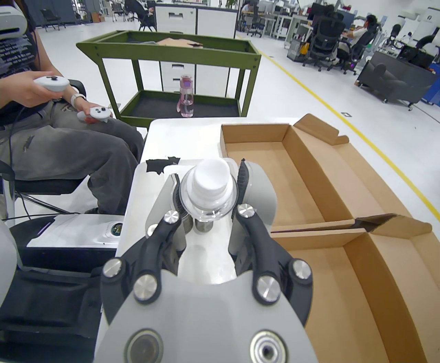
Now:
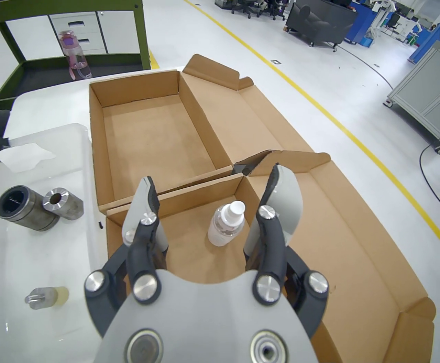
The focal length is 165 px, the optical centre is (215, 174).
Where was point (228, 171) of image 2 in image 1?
[350, 224]
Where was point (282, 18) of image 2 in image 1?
[353, 73]
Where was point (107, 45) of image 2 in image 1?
[196, 87]
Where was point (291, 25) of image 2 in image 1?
[363, 81]
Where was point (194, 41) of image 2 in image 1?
[267, 89]
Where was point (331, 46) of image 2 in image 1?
[406, 105]
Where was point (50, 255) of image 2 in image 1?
[182, 259]
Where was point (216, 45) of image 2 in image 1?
[286, 93]
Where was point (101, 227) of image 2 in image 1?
hidden
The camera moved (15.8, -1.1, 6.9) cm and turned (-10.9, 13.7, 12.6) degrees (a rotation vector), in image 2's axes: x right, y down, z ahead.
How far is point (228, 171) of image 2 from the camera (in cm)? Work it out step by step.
Match in image 1: (350, 224)
Lens distortion: too large to triangulate
Estimated depth: about 27.5 cm
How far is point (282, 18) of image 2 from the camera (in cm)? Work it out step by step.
Match in image 1: (353, 73)
Lens distortion: too large to triangulate
Estimated depth: about 344.1 cm
